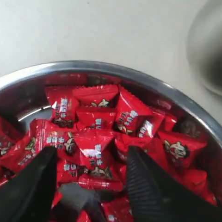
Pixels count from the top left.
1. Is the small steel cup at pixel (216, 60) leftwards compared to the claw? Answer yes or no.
no
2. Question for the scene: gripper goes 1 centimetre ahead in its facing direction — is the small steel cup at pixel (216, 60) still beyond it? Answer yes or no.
yes
